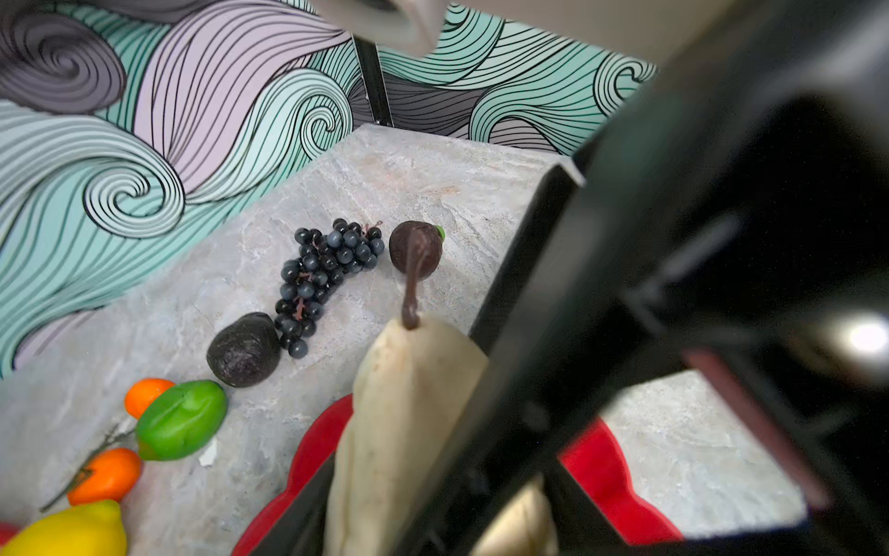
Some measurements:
**Question:** How much left-right adjustment before the fingers are lined up with the dark fruit located at [242, 352] (cm)? Positive means right.
**Answer:** -17.0

**Question:** Would a 13 centimeters advance of the TCP along its approach vector fall short of the dark fruit located at [242, 352]?
**Answer:** Yes.

